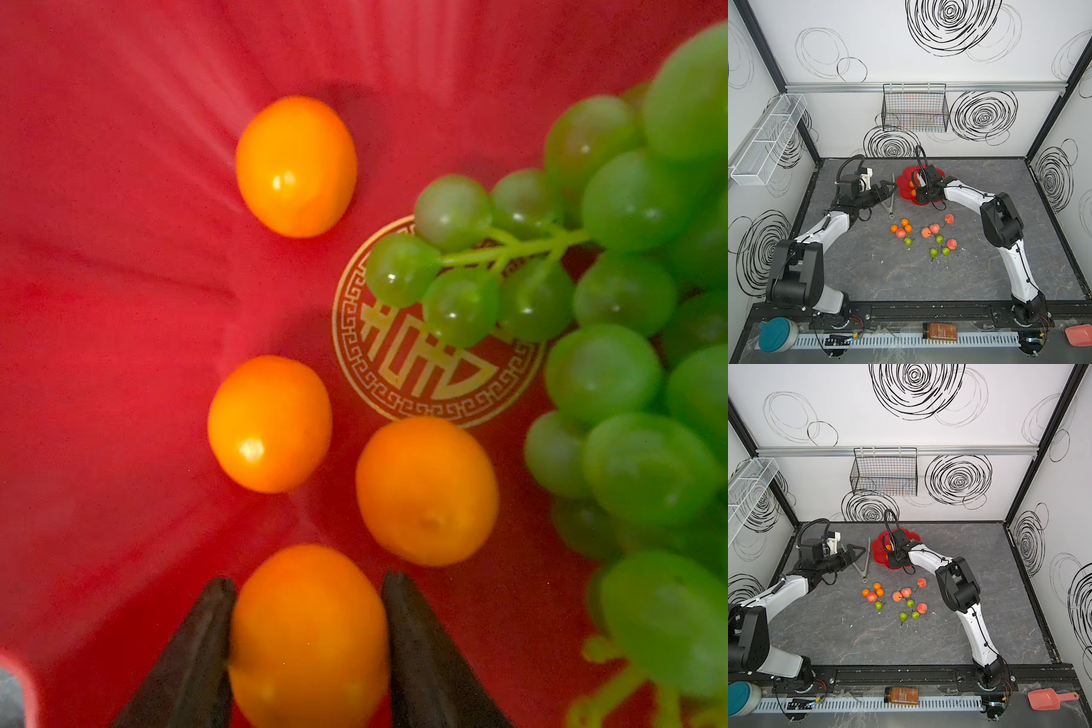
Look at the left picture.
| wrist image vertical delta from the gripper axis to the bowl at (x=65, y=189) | up 3.0 in |
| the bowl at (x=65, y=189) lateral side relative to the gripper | left |
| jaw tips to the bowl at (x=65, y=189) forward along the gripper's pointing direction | 2.2 in |
